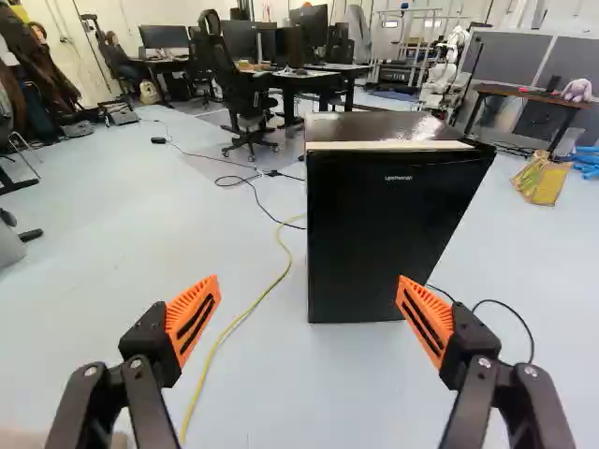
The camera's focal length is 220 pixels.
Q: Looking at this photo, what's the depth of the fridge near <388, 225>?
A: The fridge near <388, 225> appears at a camera distance of 662 mm.
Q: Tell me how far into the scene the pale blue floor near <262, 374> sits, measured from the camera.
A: Measured from the camera, the pale blue floor near <262, 374> is 857 mm away.
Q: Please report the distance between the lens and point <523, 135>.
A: From the viewpoint of this photo, point <523, 135> is 2691 mm away.
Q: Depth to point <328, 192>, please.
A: The distance from the camera to point <328, 192> comes out to 585 mm.
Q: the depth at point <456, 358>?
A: Measured from the camera, point <456, 358> is 112 mm away.
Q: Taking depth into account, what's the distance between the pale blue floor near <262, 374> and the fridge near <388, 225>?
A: The distance of the pale blue floor near <262, 374> from the fridge near <388, 225> is about 729 mm.
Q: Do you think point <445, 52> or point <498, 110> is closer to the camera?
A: Comparing how far point <445, 52> and point <498, 110> are from the camera, the nearer is point <445, 52>.
